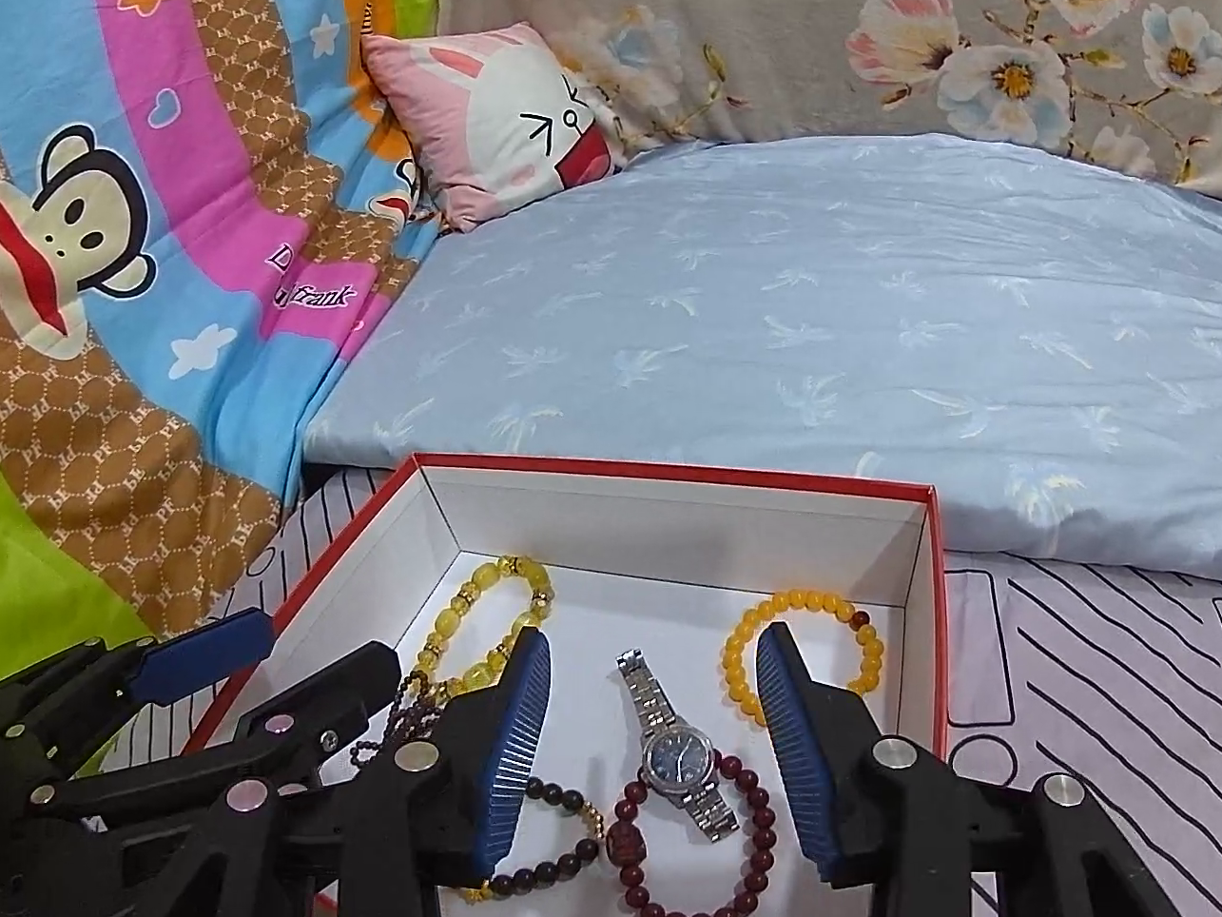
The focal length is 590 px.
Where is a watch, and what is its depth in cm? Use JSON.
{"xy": [677, 770], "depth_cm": 18.4}
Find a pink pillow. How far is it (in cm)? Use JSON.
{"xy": [503, 130], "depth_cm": 69.6}
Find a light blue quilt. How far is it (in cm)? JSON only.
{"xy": [1111, 366], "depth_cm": 28.3}
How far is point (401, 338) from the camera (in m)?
0.45
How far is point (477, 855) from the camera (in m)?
0.06
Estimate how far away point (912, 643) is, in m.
0.19
